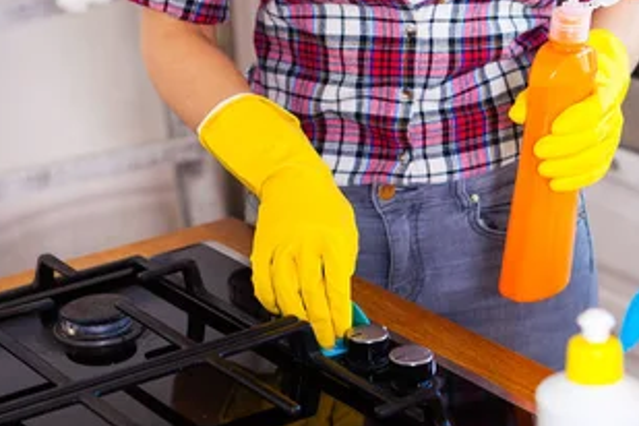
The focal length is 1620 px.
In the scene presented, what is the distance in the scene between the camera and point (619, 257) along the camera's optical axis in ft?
8.61

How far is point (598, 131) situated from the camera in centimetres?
140

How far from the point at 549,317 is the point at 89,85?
1622 millimetres

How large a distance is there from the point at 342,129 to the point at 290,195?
0.23 m

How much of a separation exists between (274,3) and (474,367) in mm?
511

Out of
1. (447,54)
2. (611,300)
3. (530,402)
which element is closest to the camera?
(530,402)

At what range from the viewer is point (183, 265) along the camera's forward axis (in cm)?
146

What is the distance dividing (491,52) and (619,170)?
100 centimetres

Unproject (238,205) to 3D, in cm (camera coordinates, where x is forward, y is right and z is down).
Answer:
(336, -17, -1)

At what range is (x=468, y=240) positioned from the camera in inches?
64.8

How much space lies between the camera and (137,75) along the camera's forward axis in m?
3.15

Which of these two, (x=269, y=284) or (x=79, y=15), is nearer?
(x=269, y=284)

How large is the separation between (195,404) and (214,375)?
0.06 metres

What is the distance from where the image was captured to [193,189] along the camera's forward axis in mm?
3233

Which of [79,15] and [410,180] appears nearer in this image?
[410,180]

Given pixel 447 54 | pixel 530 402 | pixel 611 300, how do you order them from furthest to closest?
pixel 611 300, pixel 447 54, pixel 530 402

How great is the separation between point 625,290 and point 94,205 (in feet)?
3.59

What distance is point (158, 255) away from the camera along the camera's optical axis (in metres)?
1.59

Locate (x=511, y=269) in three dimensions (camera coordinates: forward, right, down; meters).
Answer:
(1.46, 0.17, 0.05)

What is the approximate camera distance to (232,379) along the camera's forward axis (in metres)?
1.26

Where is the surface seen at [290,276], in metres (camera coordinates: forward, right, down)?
(1.36, -0.02, 0.05)

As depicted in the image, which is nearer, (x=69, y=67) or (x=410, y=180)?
(x=410, y=180)

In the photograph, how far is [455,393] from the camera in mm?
1242
